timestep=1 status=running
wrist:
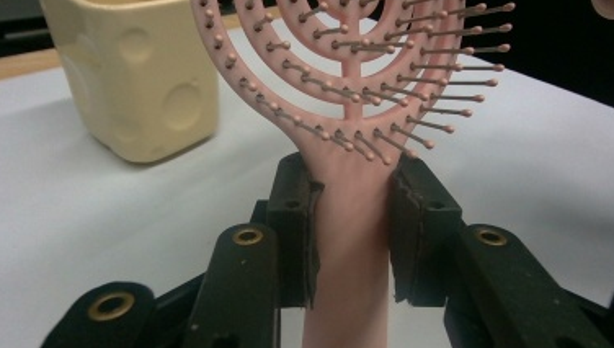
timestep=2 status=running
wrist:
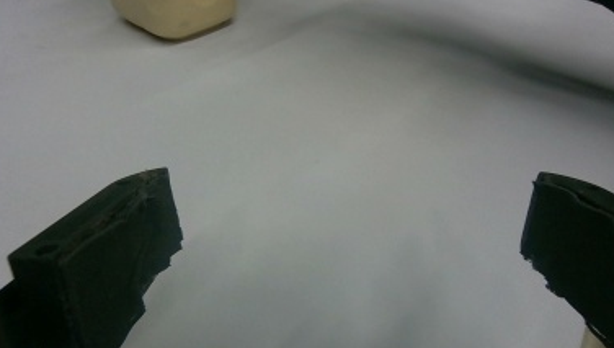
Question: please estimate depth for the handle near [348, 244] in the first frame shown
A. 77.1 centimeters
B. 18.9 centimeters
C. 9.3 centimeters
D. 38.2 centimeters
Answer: C

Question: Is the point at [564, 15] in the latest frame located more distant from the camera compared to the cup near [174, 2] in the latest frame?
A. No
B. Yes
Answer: B

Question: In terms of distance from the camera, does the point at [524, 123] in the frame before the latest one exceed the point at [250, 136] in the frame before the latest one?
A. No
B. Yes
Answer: B

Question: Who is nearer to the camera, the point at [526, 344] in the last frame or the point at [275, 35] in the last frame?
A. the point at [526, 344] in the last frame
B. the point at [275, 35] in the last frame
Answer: A

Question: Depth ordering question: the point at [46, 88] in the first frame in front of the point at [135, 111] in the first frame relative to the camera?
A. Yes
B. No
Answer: B

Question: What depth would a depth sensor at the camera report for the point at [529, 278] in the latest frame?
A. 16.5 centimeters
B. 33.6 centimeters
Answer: A

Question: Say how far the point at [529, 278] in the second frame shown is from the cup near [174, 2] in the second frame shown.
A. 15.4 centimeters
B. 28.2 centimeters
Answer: B

